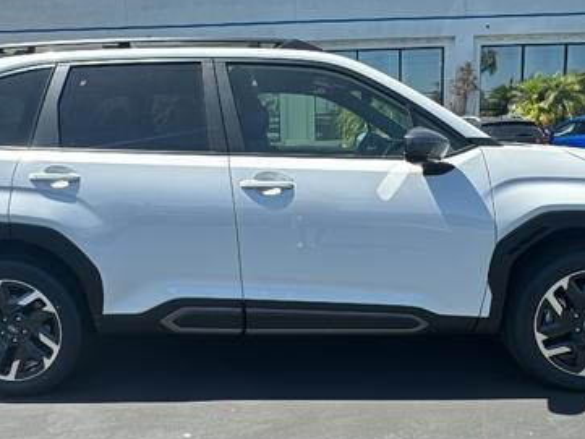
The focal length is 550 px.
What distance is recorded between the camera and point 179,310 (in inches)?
116

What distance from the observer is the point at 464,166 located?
2851 millimetres

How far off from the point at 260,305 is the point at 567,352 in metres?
1.67

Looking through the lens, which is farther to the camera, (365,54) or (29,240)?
(365,54)

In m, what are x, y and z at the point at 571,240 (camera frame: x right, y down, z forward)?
(1.50, 0.11, 3.01)

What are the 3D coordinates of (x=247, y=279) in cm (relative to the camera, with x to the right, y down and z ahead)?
(-24, 31, 291)

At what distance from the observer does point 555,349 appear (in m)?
3.02

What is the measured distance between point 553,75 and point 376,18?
667cm

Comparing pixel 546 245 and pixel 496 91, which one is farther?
pixel 496 91

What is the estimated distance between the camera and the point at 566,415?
2.87 metres

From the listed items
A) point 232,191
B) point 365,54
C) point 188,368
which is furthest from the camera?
point 365,54

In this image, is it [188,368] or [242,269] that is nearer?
[242,269]

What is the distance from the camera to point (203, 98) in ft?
9.74

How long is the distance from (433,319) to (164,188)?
157 centimetres

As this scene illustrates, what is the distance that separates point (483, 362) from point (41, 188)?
2796 mm

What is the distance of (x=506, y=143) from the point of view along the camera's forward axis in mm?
3059

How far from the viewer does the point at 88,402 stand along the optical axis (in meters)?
3.07

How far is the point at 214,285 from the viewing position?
2.92 m

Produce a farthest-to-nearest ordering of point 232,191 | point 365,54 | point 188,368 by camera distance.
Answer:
1. point 365,54
2. point 188,368
3. point 232,191

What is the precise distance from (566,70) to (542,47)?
1.20m

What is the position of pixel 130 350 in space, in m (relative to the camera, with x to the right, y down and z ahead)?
(-1.11, 0.90, 3.82)

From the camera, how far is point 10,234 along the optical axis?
2.91m

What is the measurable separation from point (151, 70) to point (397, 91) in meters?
1.36
